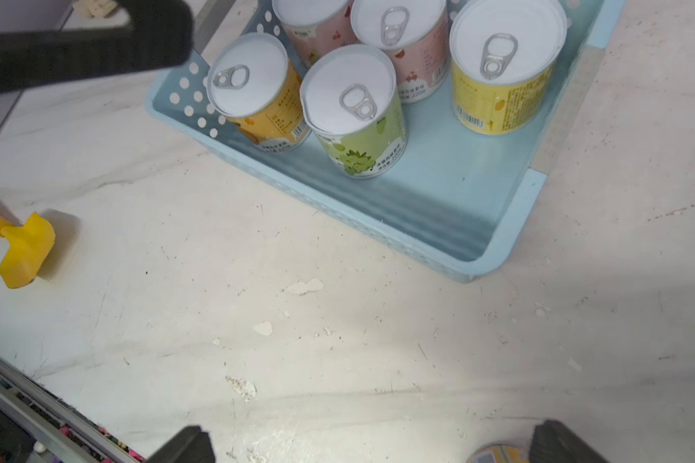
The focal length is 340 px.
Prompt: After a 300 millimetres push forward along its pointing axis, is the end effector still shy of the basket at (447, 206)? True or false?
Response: False.

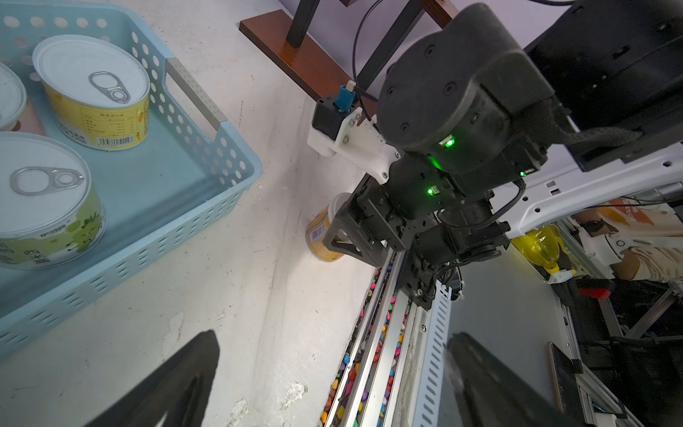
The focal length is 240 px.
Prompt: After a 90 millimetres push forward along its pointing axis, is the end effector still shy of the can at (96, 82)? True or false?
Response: True.

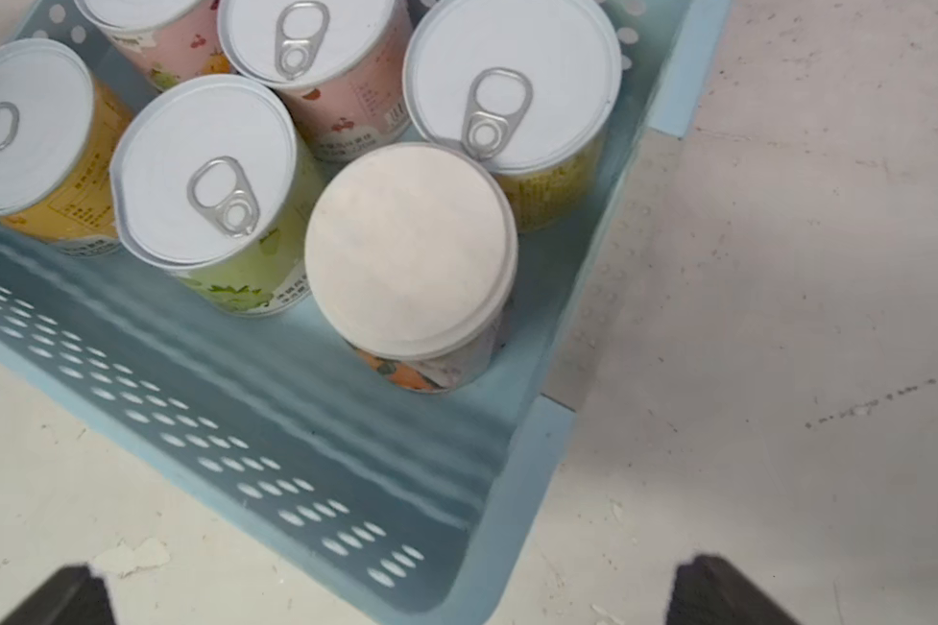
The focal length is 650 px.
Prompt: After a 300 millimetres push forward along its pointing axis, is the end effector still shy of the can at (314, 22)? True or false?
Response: False.

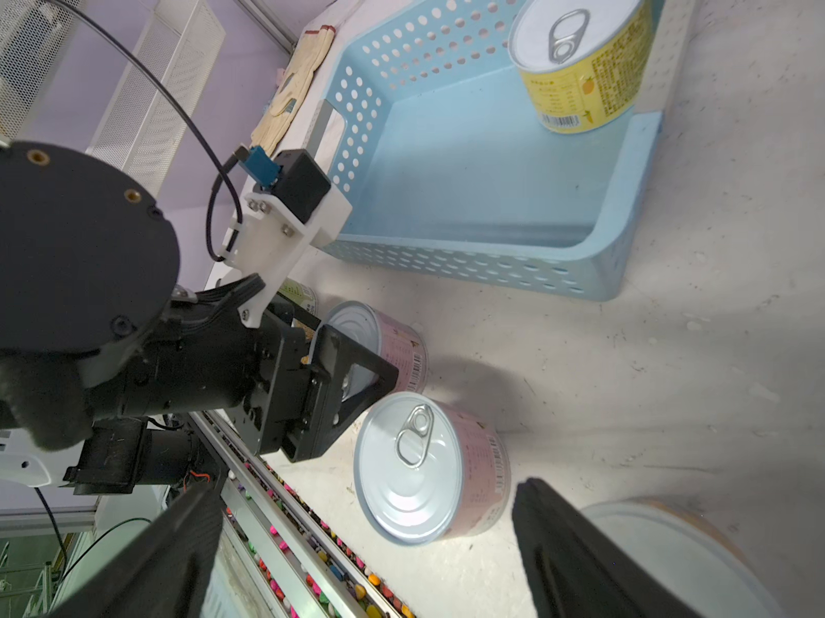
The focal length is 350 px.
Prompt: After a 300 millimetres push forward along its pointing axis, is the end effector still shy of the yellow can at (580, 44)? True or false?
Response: False.

